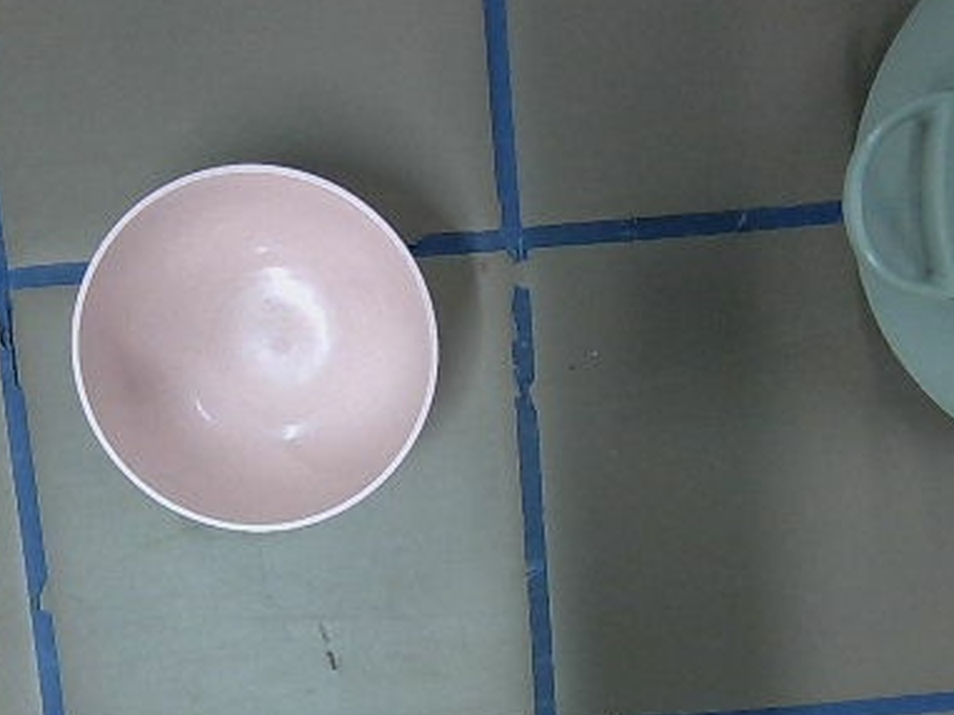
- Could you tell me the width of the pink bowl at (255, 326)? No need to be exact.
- Around 0.15 m across.
